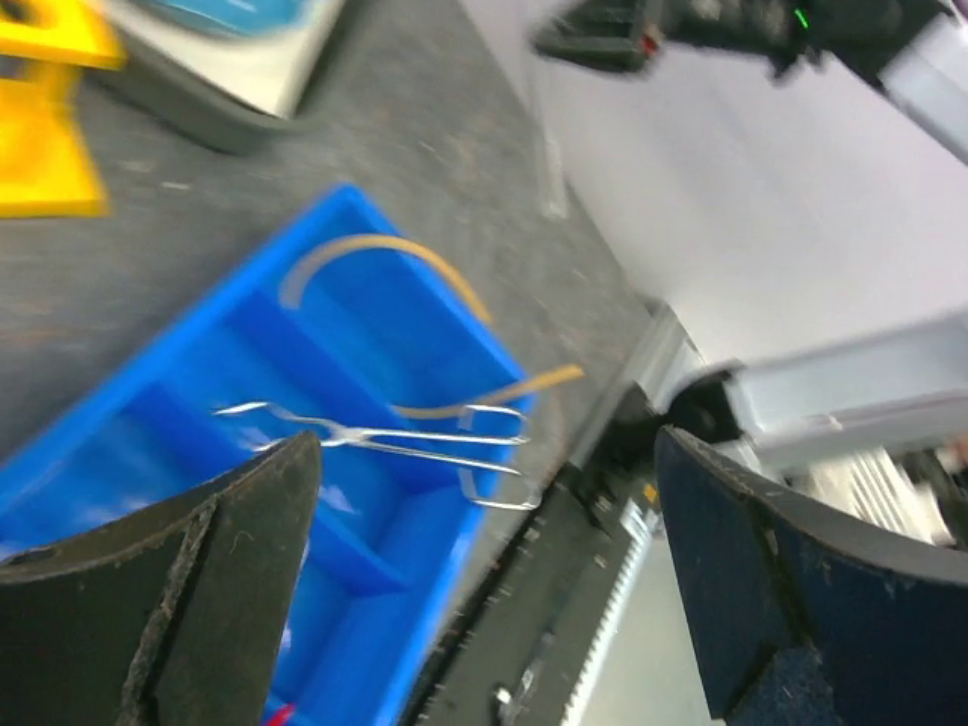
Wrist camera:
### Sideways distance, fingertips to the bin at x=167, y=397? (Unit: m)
0.156 m left

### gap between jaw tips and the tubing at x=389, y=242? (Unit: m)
0.260 m

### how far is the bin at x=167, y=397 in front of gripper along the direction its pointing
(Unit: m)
0.090 m

